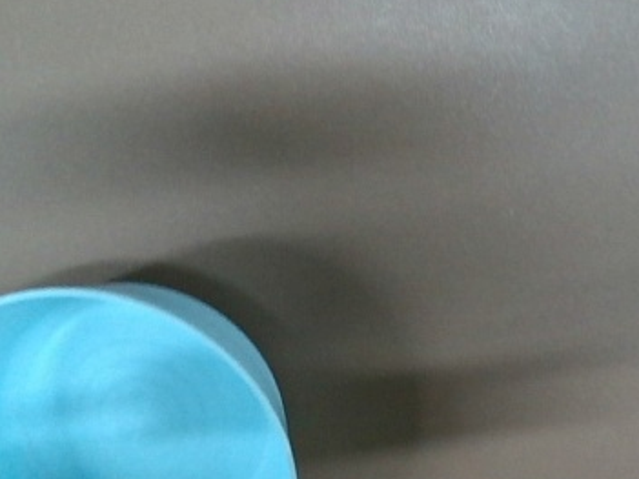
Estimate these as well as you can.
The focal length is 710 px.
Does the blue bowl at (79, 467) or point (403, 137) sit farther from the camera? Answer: blue bowl at (79, 467)
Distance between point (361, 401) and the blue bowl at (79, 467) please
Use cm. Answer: 10.5
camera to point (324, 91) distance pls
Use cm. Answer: 22.5
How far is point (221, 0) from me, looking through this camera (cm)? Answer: 22.3
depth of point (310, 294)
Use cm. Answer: 24.2
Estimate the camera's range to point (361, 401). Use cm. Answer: 24.9
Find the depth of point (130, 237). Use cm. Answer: 24.4
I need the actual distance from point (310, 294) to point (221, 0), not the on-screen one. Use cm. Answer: 9.7
